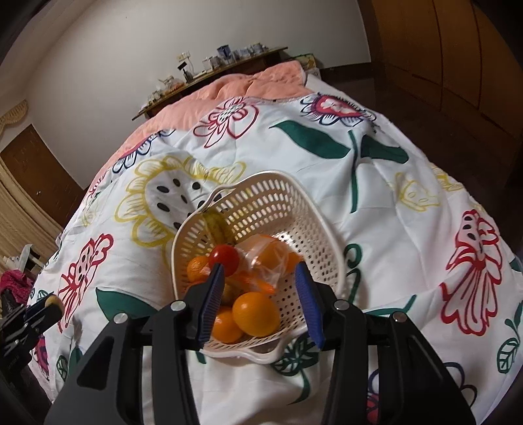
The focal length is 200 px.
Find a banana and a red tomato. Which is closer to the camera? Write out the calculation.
Banana: at (218, 229), depth ≈ 22.3 cm
Red tomato: at (224, 254), depth ≈ 17.4 cm
Comparison: 17.4 < 22.3
Closer: red tomato
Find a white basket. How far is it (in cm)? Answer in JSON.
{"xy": [267, 202], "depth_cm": 23.8}
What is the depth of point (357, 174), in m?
0.231
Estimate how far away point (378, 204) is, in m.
0.198
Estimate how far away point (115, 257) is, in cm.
17.8
